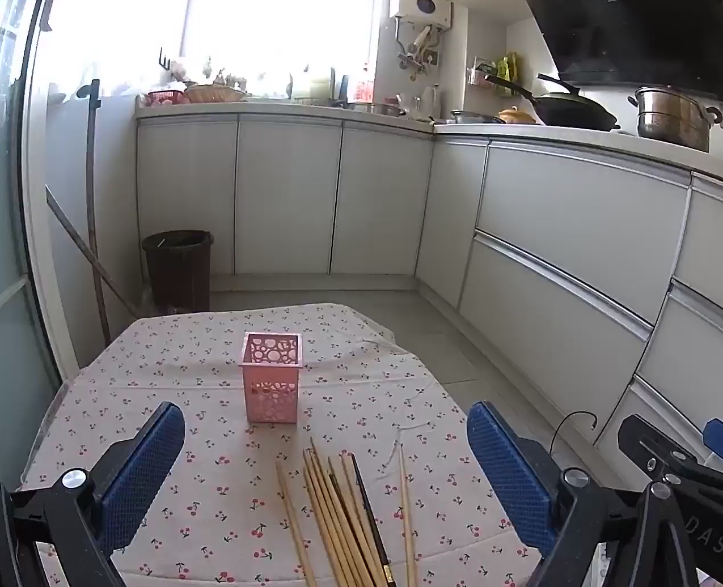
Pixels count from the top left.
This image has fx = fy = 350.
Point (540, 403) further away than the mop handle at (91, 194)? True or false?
true
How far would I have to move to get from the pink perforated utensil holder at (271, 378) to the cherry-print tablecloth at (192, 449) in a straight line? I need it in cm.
13.8
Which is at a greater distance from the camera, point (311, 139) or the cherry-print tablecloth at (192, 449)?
point (311, 139)
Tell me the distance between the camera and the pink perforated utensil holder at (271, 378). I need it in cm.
40.6
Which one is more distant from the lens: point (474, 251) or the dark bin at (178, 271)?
point (474, 251)
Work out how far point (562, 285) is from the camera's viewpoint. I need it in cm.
80.7
